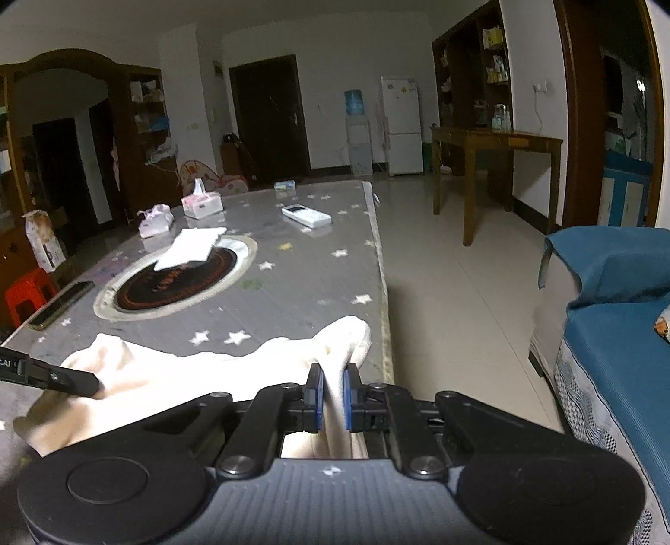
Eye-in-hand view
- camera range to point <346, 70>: 13 ft
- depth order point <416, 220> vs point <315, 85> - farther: Point <315, 85>
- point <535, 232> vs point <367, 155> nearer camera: Point <535, 232>
